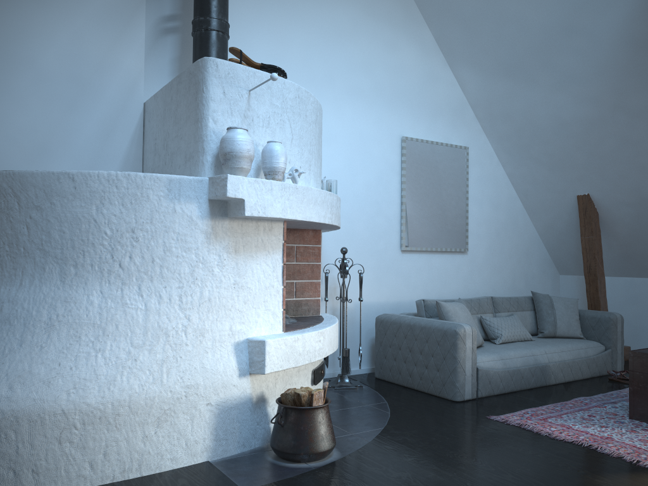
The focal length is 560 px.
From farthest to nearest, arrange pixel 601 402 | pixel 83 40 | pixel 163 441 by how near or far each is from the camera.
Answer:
pixel 601 402
pixel 83 40
pixel 163 441

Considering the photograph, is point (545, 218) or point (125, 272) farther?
point (545, 218)

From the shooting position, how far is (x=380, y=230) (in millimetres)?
5689

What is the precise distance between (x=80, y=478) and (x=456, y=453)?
2.04m

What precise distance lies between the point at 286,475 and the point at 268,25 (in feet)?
12.5

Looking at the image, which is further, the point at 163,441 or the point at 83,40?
the point at 83,40

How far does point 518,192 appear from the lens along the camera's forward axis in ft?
22.3

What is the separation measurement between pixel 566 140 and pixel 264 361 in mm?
4258

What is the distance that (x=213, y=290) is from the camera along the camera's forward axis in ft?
10.6

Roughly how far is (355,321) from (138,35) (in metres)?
3.16

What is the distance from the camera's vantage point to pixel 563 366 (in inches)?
204

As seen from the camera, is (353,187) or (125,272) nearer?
(125,272)

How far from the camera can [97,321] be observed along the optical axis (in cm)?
293

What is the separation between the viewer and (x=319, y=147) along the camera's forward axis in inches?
165

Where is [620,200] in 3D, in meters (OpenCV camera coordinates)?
(3.12, -0.44, 5.91)

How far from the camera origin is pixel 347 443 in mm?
3451

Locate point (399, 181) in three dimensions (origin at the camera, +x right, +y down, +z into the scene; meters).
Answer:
(0.79, -0.64, 5.84)

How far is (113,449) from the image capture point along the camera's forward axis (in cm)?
282

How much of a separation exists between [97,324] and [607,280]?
19.6 feet

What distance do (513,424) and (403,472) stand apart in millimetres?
1239

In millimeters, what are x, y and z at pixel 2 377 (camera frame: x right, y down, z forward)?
(-1539, 644, 2689)

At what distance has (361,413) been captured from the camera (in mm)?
4129

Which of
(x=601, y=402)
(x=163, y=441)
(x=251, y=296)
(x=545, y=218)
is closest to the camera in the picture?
(x=163, y=441)
